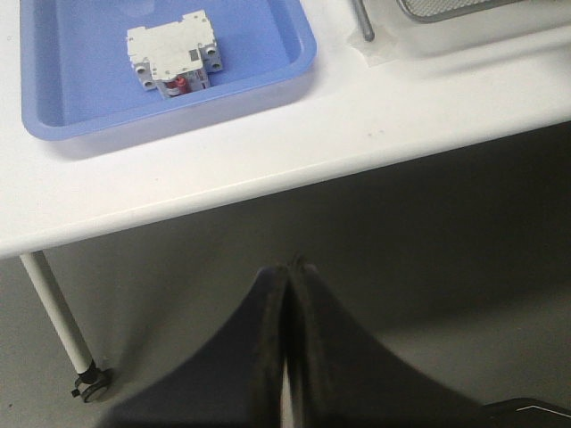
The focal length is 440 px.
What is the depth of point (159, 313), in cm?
114.0
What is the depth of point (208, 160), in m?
0.38
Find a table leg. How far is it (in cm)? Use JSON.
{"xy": [94, 381], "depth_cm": 107.0}
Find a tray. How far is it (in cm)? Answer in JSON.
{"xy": [80, 84], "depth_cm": 42.1}
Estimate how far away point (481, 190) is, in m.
1.14
